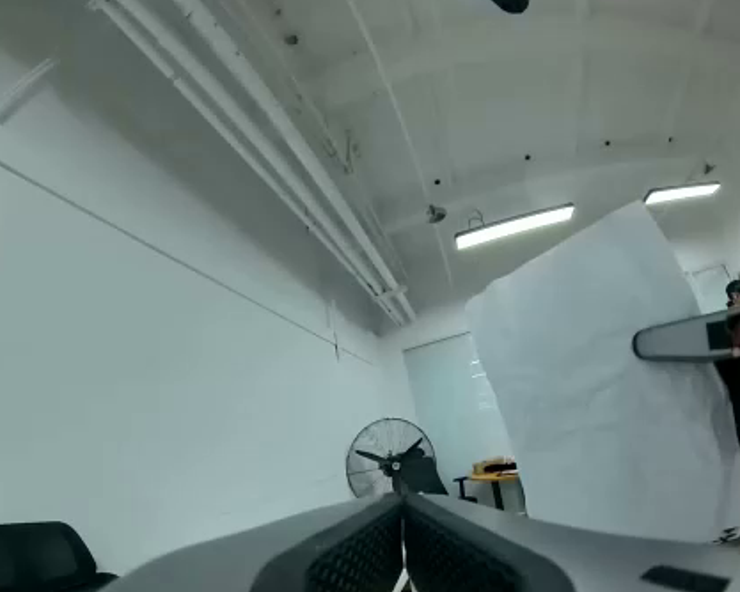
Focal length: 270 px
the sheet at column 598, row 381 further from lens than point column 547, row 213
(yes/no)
no

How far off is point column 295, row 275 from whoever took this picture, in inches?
81.9

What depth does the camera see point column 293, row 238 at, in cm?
227.3

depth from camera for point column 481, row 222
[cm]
303.8

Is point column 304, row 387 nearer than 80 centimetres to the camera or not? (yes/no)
no

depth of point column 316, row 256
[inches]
101.8

